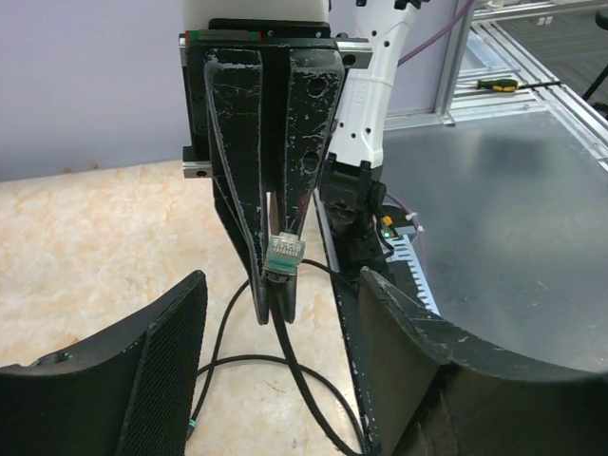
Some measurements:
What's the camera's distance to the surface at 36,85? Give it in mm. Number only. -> 728
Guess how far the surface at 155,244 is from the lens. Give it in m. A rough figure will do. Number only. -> 0.66
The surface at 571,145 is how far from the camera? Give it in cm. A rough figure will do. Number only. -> 79
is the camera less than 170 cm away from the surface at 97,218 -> Yes
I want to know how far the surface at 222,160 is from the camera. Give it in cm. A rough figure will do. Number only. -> 17
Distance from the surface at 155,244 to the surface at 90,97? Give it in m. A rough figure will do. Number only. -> 0.34
